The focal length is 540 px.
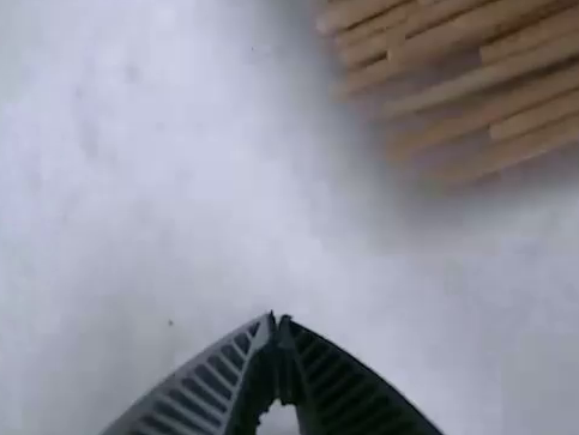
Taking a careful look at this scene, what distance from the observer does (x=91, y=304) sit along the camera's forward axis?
17.4 cm

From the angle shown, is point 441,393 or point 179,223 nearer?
point 441,393

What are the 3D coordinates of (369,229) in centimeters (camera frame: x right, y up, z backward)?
(2.2, -0.3, -14.4)

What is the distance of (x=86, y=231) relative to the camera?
0.178 meters

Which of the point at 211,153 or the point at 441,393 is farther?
the point at 211,153

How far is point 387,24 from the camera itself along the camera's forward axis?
14.4 centimetres

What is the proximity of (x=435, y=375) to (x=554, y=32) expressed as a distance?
0.087m

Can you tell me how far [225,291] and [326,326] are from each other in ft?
0.105

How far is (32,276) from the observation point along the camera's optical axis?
18.4 cm

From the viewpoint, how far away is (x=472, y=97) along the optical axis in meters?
0.137

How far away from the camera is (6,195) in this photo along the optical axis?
0.192 meters

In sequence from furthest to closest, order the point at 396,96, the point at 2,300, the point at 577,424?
the point at 2,300
the point at 396,96
the point at 577,424

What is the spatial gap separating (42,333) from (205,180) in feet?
0.248

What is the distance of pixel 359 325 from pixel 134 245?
0.076 m

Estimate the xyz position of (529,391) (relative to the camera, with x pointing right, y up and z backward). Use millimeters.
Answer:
(56, -41, -124)

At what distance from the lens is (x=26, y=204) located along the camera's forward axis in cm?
18.9

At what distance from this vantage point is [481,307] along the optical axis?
131 millimetres

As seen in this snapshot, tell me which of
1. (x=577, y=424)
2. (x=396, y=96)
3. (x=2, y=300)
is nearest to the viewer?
(x=577, y=424)

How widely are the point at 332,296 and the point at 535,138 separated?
0.211 feet

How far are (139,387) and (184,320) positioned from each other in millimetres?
25

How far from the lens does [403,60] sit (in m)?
0.142

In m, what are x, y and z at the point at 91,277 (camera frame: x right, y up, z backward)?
(-0.063, -0.019, -0.176)
